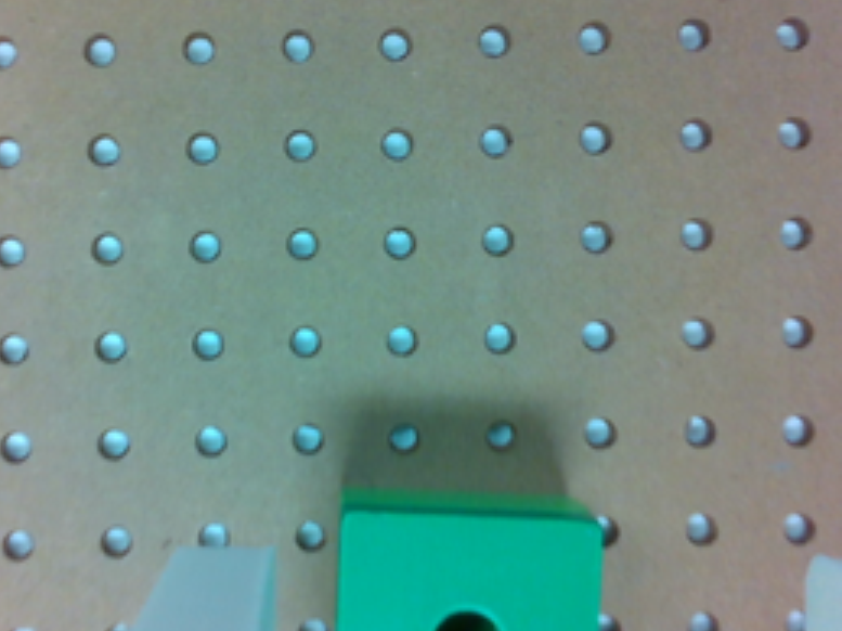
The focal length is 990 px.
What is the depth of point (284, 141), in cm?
25.7
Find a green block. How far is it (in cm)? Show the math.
Location: (469, 600)
Edges: (340, 599), (600, 609)
Size in the image = sqrt((600 - 340)**2 + (609 - 599)**2) = 260 px
Real size ~ 5.9 cm
Distance from the camera = focal length * real size / size in the image = 990 * 5.9 / 260 = 22.5 cm
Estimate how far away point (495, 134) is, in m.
0.259
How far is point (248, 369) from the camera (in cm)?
25.9
